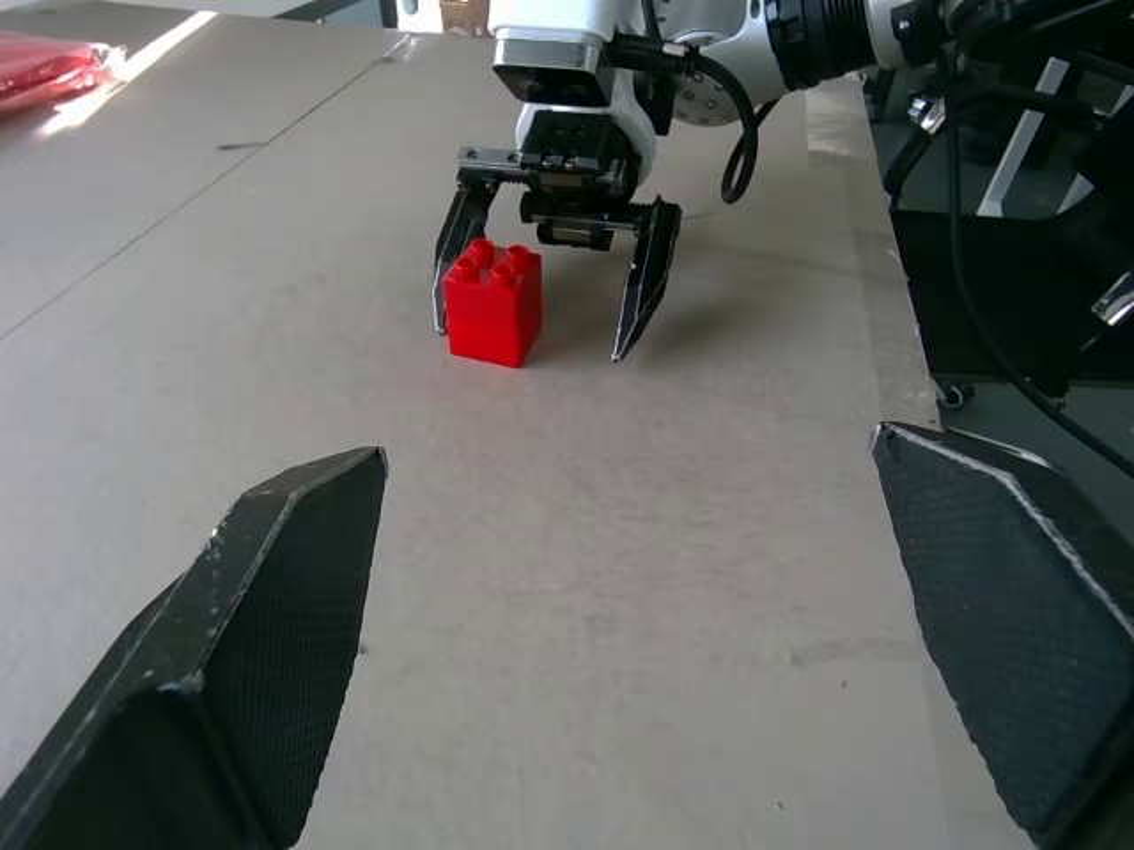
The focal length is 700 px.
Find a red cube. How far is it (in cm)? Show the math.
Location: (495, 307)
Opposite edges: (492, 243), (492, 363)
Apparent size = 363 − 243 = 120 px
Actual size ≈ 4.8 cm
Distance = focal length × actual size / apparent size = 700 × 4.8 / 120 = 28.0 cm
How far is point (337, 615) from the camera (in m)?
0.082
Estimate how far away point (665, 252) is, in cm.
28.8
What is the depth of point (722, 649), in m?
0.195
